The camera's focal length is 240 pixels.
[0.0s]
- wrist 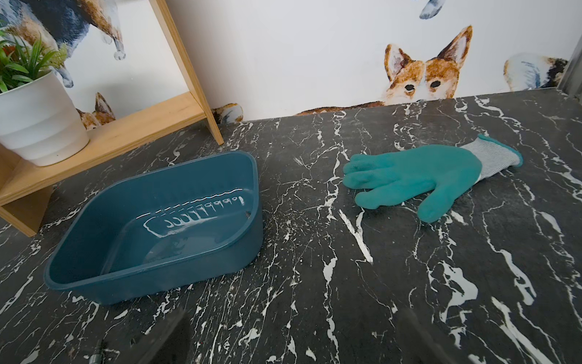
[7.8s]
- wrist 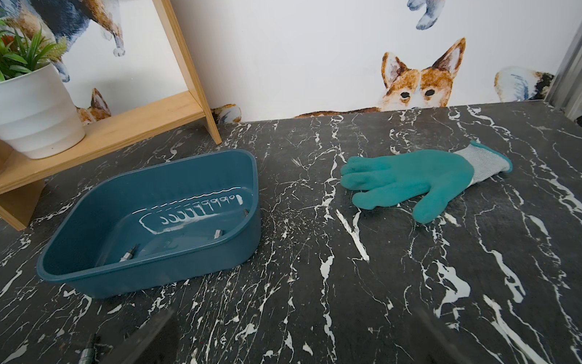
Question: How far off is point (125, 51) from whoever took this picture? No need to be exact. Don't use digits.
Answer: twenty-two inches

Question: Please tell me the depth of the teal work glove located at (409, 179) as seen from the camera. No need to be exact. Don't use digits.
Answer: thirteen inches

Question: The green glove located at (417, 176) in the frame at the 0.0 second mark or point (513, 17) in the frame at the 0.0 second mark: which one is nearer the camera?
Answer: the green glove located at (417, 176) in the frame at the 0.0 second mark

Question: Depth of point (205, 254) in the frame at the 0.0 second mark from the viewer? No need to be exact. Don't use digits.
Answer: ten inches

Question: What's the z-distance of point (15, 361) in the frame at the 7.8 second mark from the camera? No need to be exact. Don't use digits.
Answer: ten inches

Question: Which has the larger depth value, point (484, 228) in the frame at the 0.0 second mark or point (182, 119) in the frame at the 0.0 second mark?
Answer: point (182, 119) in the frame at the 0.0 second mark

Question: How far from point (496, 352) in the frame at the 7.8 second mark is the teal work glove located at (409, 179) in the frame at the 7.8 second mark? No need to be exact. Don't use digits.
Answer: seven inches

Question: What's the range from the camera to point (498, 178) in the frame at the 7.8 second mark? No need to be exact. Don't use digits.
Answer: thirteen inches

